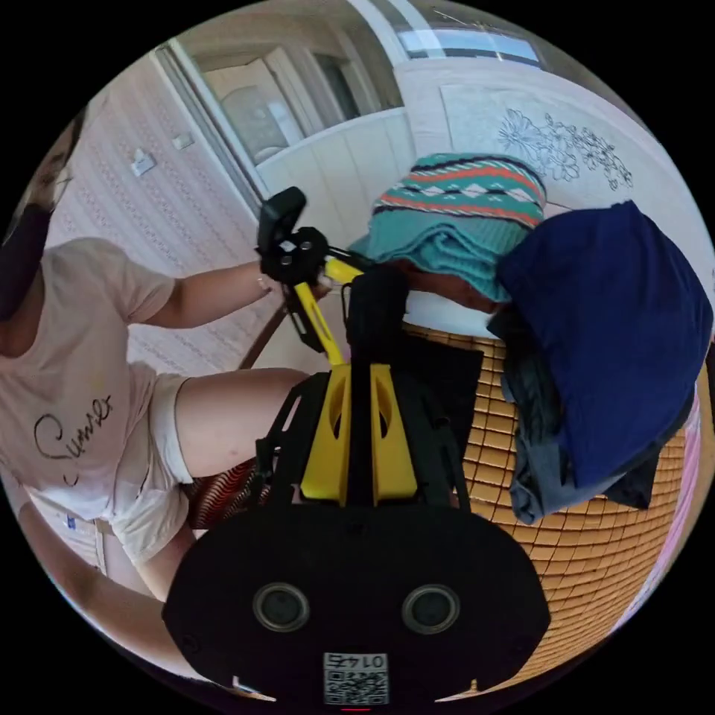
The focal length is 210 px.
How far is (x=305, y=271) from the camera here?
0.222 metres

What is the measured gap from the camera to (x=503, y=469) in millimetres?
196

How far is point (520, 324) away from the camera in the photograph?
18.5 centimetres

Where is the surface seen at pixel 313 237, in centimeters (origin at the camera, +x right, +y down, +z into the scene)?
(-5.5, -15.3, 22.2)

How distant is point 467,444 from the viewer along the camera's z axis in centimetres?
22.6

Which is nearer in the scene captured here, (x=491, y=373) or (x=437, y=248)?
(x=437, y=248)

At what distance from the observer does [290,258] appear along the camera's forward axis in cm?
22.1

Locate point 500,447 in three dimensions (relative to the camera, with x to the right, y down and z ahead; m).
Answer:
(0.172, 0.101, 0.210)

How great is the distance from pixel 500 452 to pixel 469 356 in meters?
0.137

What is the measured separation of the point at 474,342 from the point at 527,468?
0.186m

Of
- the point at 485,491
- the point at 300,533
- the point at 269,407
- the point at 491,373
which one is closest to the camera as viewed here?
the point at 300,533

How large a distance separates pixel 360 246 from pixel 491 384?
249 mm

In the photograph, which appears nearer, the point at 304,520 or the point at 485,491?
the point at 304,520

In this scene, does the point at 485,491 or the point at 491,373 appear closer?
the point at 485,491

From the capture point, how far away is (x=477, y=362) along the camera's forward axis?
26.7 cm

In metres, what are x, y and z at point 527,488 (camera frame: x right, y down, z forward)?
(0.198, 0.146, 0.171)

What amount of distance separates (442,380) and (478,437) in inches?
3.56

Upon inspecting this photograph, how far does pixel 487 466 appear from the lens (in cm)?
20.5

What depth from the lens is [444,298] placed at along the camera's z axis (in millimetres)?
260

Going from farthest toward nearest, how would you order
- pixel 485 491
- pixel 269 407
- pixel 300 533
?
pixel 269 407 > pixel 485 491 > pixel 300 533

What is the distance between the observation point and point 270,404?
0.322 metres

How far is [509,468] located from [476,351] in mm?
164
